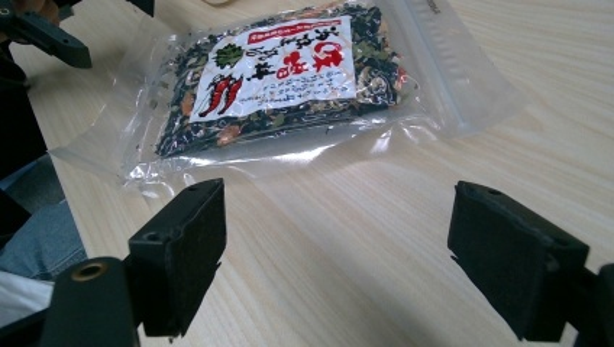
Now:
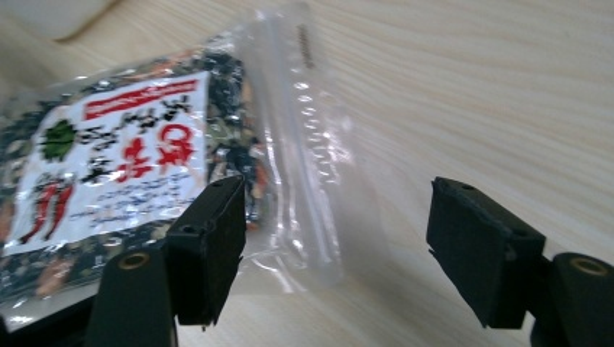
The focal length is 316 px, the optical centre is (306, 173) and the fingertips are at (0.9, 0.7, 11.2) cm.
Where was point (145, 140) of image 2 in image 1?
[302, 53]
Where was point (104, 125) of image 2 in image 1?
[266, 46]
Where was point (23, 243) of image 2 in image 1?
[203, 116]
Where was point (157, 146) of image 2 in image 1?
[312, 56]
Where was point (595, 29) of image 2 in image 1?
out of view
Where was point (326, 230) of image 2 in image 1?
[459, 108]
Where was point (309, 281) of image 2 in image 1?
[446, 138]
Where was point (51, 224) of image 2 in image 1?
[225, 105]
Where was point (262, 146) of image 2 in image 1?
[401, 57]
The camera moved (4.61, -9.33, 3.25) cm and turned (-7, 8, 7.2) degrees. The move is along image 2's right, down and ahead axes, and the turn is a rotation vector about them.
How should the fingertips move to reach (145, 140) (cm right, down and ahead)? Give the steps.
Match in image 1: (302, 53)
Lens distortion: small
Corrected for the turn = (302, 53) rotated by (7, -8, -7.2) degrees = (237, 9)
Shift in y = 9 - 140 = -131 px
Pixels from centre = 9 - 173 = -164 px
Depth = (focal length * move down - pixels from centre * move ahead) / shift = (316 * (-9.33) - (-164) * 3.25) / (-131) = (-2948.28 - (-533)) / (-131) = -2415.28 / (-131) = 18.4 cm
Right of the camera = (x - centre x) * depth / focal length = (145 - 306) * 18.4 / 316 = -9.4 cm
Down from the camera = (y - centre y) * depth / focal length = (140 - 173) * 18.4 / 316 = -1.9 cm
Offset = (right, down, depth) - fingertips = (-9.4, -1.9, 18.4) - (0.9, 0.7, 11.2) = (-10.3, -2.6, 7.2) cm
Between the fingers? no
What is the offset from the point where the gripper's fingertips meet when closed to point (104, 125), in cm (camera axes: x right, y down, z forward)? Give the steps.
Match in image 1: (266, 46)
Lens distortion: small
Corrected for the turn = (266, 46) rotated by (7, -8, -7.2) degrees = (196, 3)
Shift in y = 3 - 125 = -122 px
Pixels from centre = 3 - 173 = -170 px
Depth = (focal length * move down - pixels from centre * move ahead) / shift = (316 * (-9.33) - (-170) * 3.25) / (-122) = (-2948.28 - (-552.5)) / (-122) = -2395.78 / (-122) = 19.6 cm
Right of the camera = (x - centre x) * depth / focal length = (104 - 306) * 19.6 / 316 = -12.5 cm
Down from the camera = (y - centre y) * depth / focal length = (125 - 173) * 19.6 / 316 = -3.0 cm
Offset = (right, down, depth) - fingertips = (-12.5, -3.0, 19.6) - (0.9, 0.7, 11.2) = (-13.4, -3.7, 8.4) cm
Between the fingers? no
